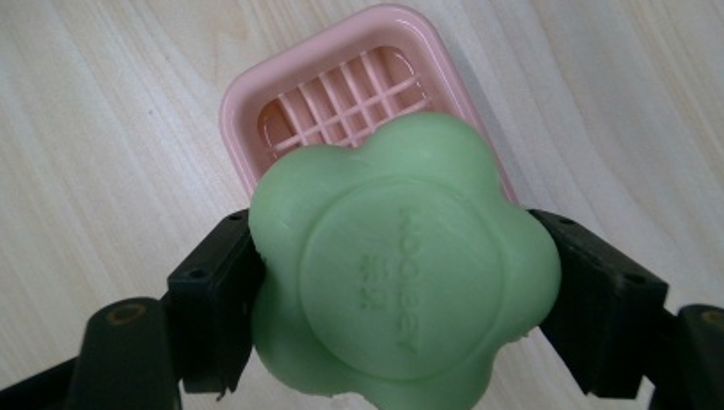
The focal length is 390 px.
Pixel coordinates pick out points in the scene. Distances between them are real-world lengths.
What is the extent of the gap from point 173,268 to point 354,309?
138 mm

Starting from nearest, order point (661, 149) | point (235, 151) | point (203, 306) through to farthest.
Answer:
point (203, 306), point (235, 151), point (661, 149)

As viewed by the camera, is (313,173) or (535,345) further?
(535,345)

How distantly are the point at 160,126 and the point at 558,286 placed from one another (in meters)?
0.171

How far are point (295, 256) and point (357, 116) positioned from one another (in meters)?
0.092

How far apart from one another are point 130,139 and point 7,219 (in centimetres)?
7.3

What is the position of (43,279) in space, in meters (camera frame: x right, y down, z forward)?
(-0.153, 0.036, 0.182)

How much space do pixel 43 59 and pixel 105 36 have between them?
0.106ft

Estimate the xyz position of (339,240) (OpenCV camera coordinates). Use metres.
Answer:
(-0.004, 0.006, 0.069)

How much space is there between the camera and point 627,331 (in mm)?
67

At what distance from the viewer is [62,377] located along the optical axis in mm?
59

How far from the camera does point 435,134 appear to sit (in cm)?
7.2

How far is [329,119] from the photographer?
152 mm

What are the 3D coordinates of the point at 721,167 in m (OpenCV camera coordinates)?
(0.147, -0.015, 0.159)

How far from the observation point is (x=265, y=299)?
7.6 cm

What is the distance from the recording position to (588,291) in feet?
0.241

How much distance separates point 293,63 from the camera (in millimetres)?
136

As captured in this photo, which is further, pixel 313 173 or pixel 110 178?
pixel 110 178

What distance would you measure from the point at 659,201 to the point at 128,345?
191 millimetres

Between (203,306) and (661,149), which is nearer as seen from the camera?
(203,306)

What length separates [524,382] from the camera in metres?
0.170

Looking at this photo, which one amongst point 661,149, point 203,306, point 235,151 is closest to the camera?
point 203,306

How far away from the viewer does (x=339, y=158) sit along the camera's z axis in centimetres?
7.3
